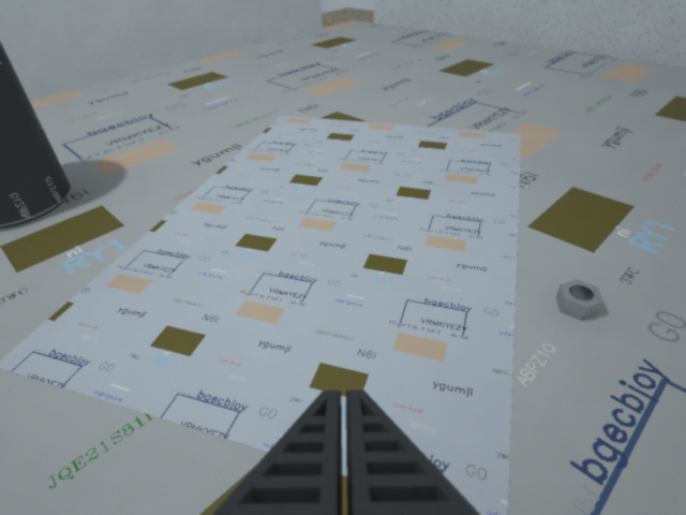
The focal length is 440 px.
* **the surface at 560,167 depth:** 0.303 metres
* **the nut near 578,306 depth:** 0.190 metres
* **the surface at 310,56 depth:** 0.571 metres
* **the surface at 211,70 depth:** 0.541 metres
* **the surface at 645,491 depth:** 0.137 metres
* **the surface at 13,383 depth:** 0.181 metres
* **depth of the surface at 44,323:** 0.207 metres
